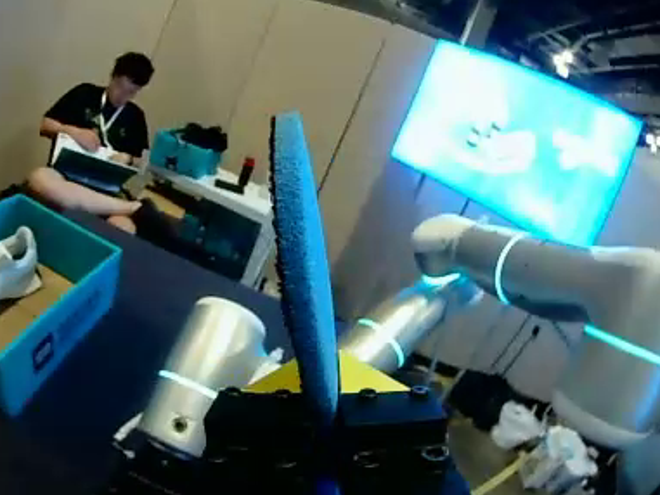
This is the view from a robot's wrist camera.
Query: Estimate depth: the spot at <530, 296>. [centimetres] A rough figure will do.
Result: It's about 40 centimetres away.
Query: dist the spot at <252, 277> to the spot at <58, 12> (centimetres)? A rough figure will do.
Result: 200 centimetres
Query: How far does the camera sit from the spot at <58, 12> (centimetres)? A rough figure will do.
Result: 138 centimetres.
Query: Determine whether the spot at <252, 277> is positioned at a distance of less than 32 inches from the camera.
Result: No
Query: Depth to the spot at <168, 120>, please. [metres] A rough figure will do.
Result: Looks like 2.22 metres.
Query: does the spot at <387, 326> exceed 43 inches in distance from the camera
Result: No
